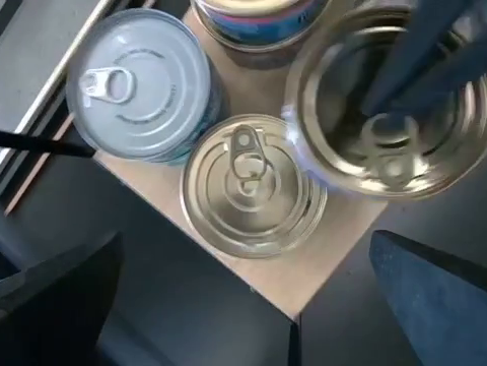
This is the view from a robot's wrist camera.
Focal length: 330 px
what's the side-to-side gap from the fingers to the can at x=253, y=199
Give it in centimeters.
Answer:
0.9 cm to the right.
Fingertips to the tin at x=389, y=162, what's the distance in centimeters?
Answer:
About 6.4 cm.
What advance is still needed to bring the fingertips level with the can at x=253, y=199 in centimeters?
Answer:
About 7.8 cm.
